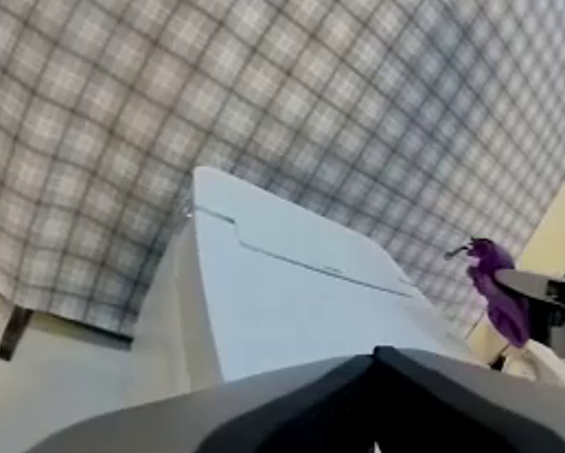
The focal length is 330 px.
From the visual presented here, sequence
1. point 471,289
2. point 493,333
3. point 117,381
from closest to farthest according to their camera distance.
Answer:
1. point 117,381
2. point 471,289
3. point 493,333

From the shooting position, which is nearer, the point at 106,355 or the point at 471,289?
the point at 106,355

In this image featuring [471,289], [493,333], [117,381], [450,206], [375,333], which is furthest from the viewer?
[493,333]

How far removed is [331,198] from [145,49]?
467 millimetres

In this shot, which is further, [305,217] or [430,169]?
[430,169]

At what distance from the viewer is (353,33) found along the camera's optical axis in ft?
1.869

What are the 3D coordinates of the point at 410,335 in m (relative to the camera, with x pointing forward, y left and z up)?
(0.373, -0.150, -0.137)

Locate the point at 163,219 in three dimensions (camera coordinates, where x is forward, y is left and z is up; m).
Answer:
(0.638, 0.227, 0.011)

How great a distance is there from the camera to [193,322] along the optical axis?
273mm

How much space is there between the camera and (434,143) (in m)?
0.752

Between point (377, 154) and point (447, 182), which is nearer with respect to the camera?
point (377, 154)

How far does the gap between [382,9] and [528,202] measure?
95.0 cm

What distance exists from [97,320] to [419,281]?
88.9 centimetres

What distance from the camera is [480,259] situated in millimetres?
407

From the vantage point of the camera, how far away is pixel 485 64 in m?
0.680

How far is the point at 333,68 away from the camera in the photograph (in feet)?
1.948

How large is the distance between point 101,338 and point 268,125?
0.609 m

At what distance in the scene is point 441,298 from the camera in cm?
109.3

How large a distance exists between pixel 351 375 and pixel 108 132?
0.600 metres

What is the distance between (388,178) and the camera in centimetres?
75.4

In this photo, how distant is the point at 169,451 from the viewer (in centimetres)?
6.5

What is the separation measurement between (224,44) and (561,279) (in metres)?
0.632

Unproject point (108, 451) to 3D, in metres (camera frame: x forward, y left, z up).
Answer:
(0.063, 0.039, -0.047)
